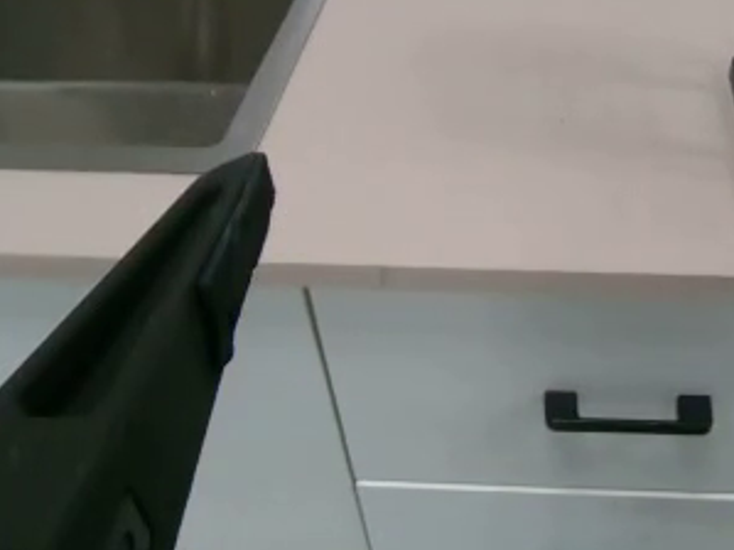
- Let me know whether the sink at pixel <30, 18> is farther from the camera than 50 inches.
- No.
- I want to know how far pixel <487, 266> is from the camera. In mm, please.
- Roughly 407 millimeters.
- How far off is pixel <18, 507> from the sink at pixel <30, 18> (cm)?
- Roughly 85.7 centimeters.
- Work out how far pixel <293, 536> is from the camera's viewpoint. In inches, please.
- Roughly 26.5 inches.
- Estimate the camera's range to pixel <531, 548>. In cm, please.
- Roughly 63.9 centimeters.
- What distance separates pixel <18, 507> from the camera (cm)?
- Roughly 7.5 centimeters.
